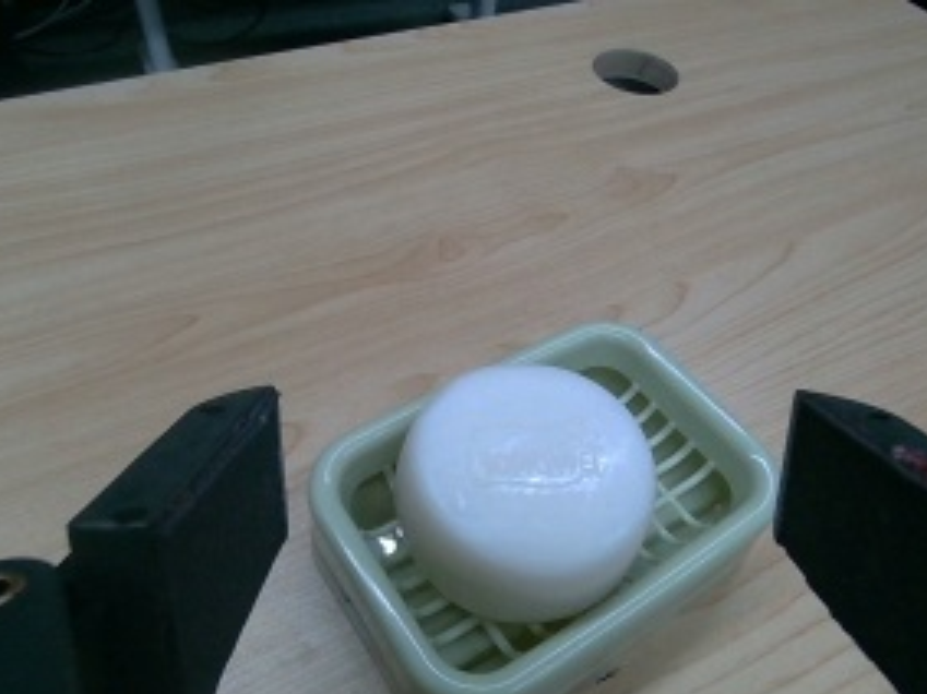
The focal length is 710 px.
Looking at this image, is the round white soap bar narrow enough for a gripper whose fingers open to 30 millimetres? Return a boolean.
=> False
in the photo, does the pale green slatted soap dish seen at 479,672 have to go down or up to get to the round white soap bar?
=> Up.
